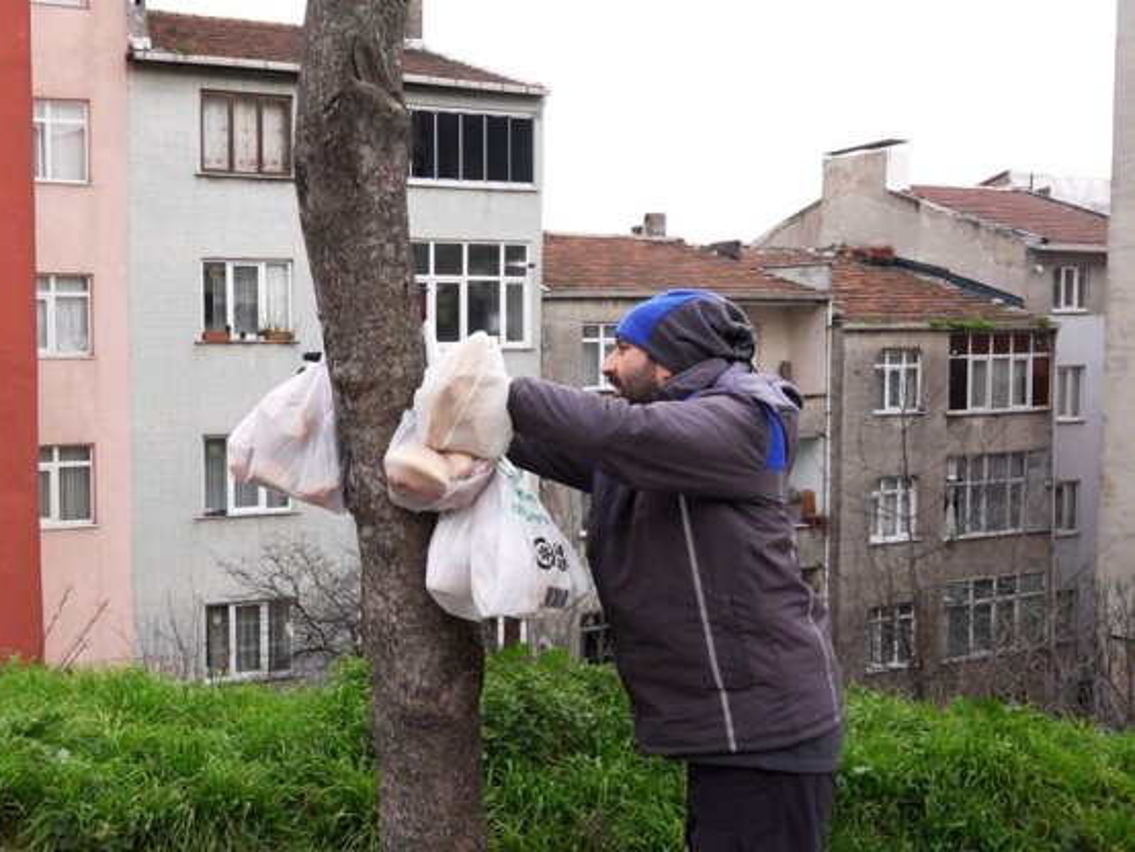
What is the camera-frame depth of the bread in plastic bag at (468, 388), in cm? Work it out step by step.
Edges: (480, 331), (480, 458)
Physical span parallel to the image plane: about 27.6 cm
Apparent span = 458 - 331 = 127 px
Focal length: about 1420 px
Depth = focal length * physical span / apparent span = 1420 * 27.6 / 127 = 308.6 cm
